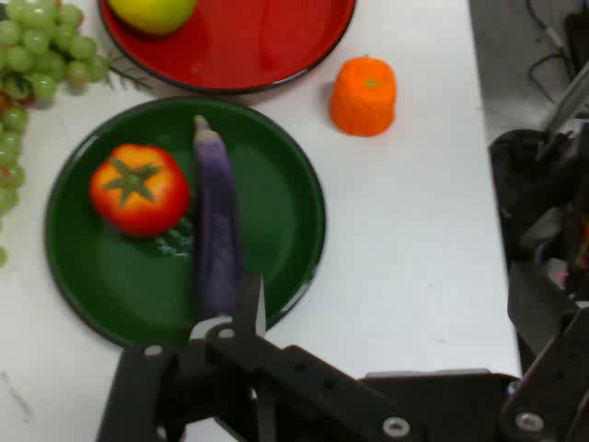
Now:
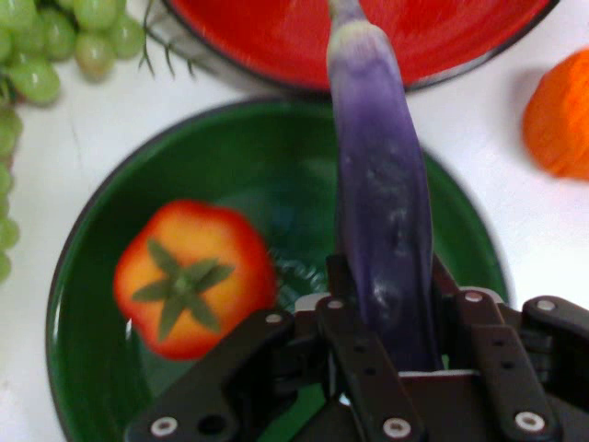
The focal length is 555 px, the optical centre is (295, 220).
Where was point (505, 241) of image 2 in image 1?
[323, 172]
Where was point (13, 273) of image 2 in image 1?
[18, 204]
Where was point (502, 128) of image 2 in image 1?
[318, 114]
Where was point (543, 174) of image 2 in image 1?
[341, 134]
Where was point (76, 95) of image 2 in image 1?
[66, 102]
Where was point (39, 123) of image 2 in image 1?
[39, 117]
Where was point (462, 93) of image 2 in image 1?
[296, 97]
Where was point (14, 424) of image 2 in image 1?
[15, 294]
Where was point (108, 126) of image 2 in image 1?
[83, 118]
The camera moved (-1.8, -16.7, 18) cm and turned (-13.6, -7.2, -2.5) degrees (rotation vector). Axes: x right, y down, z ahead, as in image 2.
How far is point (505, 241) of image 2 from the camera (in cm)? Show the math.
In image 1: (323, 172)
Lens distortion: small
Corrected for the turn = (323, 172) rotated by (13.6, 7.2, 2.5) degrees = (403, 35)
Disparity in y = 35 − 241 = -206 px
Pixels from centre = 35 − 220 = -185 px
Depth = (focal length × move down − pixels from centre × move ahead) / disparity = (555 × (-16.7) − (-185) × 18) / (-206) = (-9268.5 − (-3330)) / (-206) = -5938.5 / (-206) = 28.8 cm
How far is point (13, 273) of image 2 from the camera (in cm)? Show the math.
In image 1: (18, 204)
Lens distortion: small
Corrected for the turn = (18, 204) rotated by (13.6, 7.2, 2.5) degrees = (96, 62)
Disparity in y = 62 − 273 = -211 px
Pixels from centre = 62 − 220 = -158 px
Depth = (focal length × move down − pixels from centre × move ahead) / disparity = (555 × (-16.7) − (-158) × 18) / (-211) = (-9268.5 − (-2844)) / (-211) = -6424.5 / (-211) = 30.4 cm
